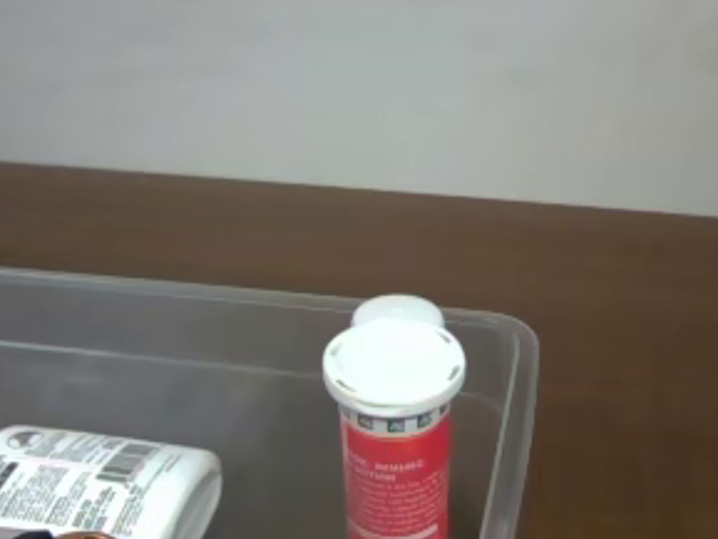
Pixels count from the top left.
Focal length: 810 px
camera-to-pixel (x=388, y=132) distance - 0.640 metres
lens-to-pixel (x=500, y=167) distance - 0.624 metres
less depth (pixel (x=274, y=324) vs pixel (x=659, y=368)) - pixel (x=274, y=324)
